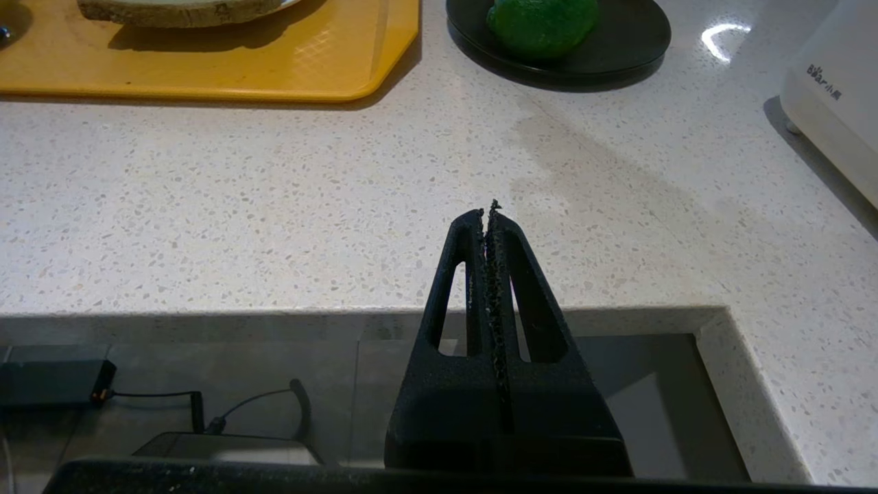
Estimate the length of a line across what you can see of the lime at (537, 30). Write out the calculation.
True size ≈ 7.6 cm
Edges: (490, 30), (590, 30)
Size in pixels = 590 − 490 = 100 px
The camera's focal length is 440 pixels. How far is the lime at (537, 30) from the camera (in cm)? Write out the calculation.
Depth = focal length × true size / size in pixels = 440 × 7.6 / 100 = 33.4 cm
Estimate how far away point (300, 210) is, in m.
0.269
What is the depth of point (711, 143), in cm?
32.8
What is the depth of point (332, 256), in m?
0.251
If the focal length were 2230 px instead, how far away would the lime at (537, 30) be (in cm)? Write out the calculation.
Depth = focal length × true size / size in pixels = 2230 × 7.6 / 100 = 169.5 cm
